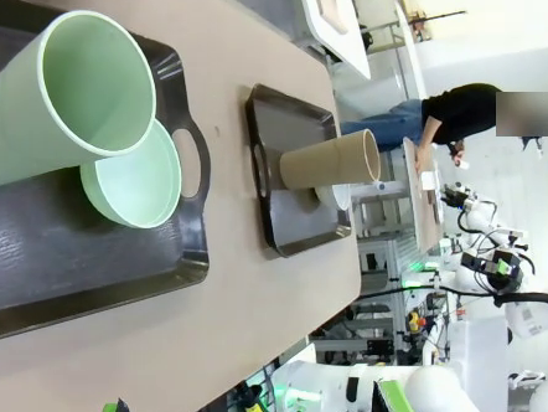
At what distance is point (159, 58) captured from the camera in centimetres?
51.5

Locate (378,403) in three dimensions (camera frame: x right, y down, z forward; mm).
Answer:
(32, 57, 122)

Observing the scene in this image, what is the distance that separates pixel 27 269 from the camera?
1.091 feet

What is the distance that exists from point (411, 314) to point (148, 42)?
7.213 feet

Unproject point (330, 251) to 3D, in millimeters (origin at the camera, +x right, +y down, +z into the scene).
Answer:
(122, 96, 961)

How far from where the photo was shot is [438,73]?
13.559ft

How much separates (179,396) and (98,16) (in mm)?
414

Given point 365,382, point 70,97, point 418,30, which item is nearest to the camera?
point 70,97

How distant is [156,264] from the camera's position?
480 millimetres

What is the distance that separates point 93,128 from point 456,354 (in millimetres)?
2528

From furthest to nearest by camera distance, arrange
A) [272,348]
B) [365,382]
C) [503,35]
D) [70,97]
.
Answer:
[503,35]
[365,382]
[272,348]
[70,97]

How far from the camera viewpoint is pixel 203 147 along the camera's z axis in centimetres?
53.6

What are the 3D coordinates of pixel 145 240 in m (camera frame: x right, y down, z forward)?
(-0.137, 0.036, 0.468)

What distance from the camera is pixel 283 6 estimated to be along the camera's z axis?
10.898ft

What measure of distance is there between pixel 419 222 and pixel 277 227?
1.821 m

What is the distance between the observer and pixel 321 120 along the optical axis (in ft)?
3.334

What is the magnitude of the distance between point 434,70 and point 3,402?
4437mm

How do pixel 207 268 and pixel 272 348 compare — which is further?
pixel 272 348

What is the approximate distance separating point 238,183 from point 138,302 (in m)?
0.292

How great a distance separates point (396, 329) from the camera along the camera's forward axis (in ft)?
7.800

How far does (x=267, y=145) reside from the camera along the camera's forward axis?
2.480ft

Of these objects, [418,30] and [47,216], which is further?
[418,30]

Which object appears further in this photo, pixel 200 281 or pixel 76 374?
pixel 200 281
